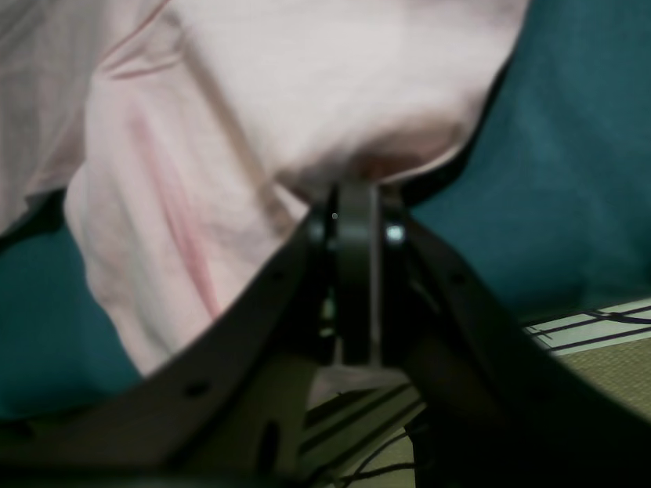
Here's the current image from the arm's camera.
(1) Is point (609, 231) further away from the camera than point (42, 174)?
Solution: No.
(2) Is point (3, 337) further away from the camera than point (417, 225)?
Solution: Yes.
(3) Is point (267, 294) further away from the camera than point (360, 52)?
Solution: No.
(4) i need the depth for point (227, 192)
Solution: 0.141 m.
